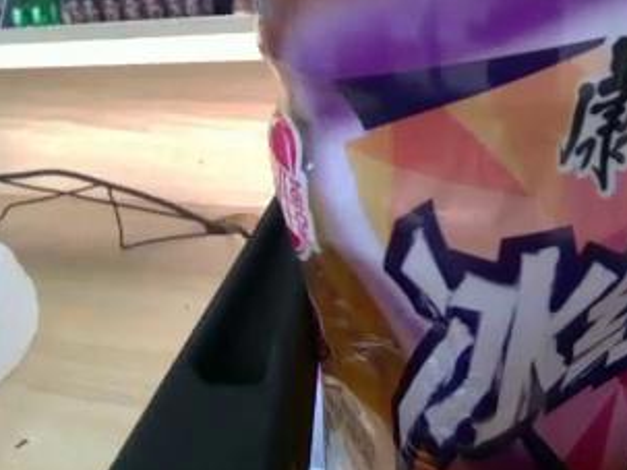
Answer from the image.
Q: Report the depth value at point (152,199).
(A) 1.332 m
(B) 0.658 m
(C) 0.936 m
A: B
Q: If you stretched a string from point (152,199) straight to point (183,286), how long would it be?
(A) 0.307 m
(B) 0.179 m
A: B
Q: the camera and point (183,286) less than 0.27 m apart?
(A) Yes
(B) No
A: B
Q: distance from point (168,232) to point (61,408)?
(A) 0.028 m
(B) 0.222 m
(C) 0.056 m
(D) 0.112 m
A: B
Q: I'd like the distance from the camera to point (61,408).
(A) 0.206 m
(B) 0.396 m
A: B
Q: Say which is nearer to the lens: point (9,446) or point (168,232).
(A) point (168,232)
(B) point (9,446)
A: B
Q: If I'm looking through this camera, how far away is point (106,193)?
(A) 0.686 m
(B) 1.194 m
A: A
